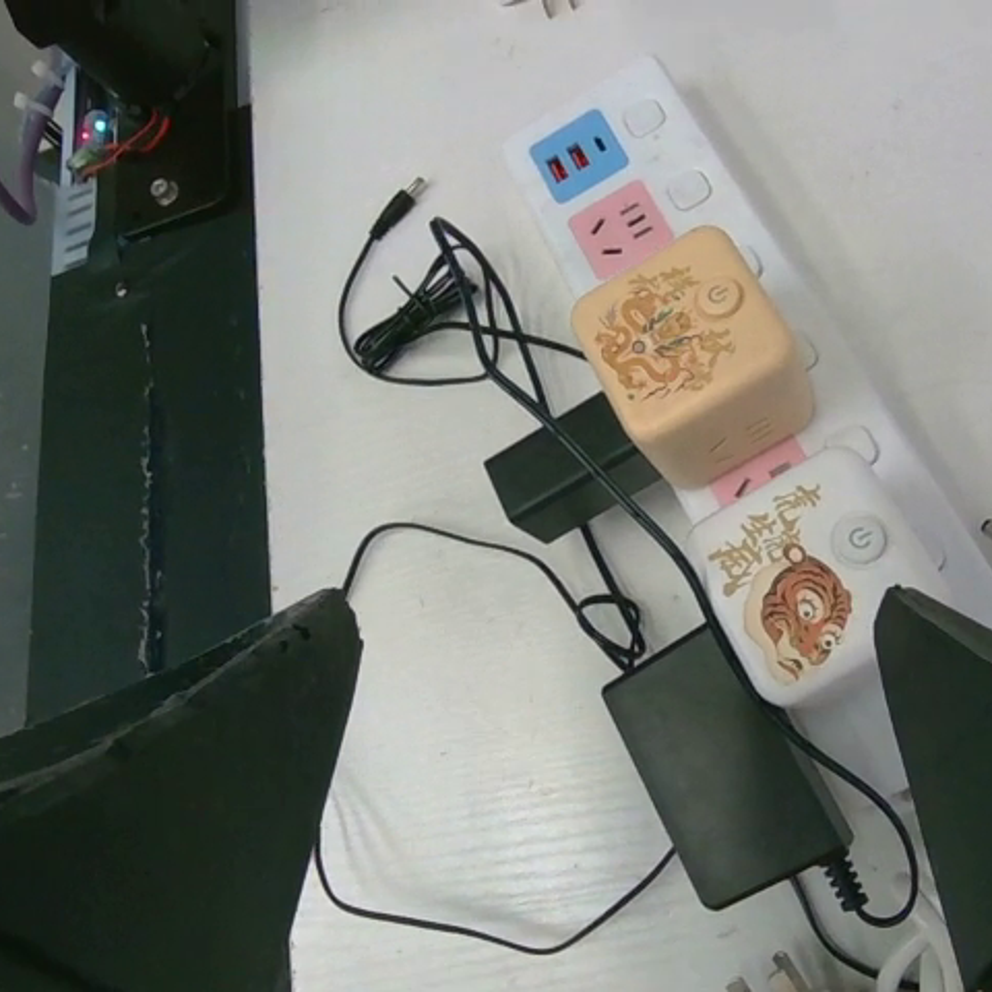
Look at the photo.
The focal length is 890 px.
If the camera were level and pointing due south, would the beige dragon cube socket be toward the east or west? west
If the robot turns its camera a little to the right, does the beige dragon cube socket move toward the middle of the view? yes
